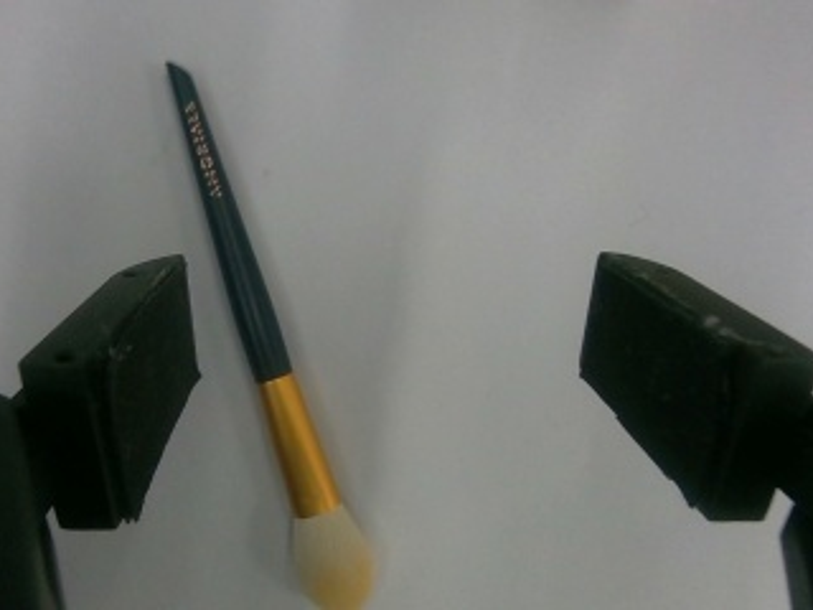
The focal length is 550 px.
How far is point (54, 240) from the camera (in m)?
0.173
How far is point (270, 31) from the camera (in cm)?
18.2
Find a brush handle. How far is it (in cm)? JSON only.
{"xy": [247, 293], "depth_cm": 17.4}
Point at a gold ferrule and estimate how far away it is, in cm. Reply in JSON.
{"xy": [301, 453], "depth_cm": 17.5}
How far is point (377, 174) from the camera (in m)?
0.186
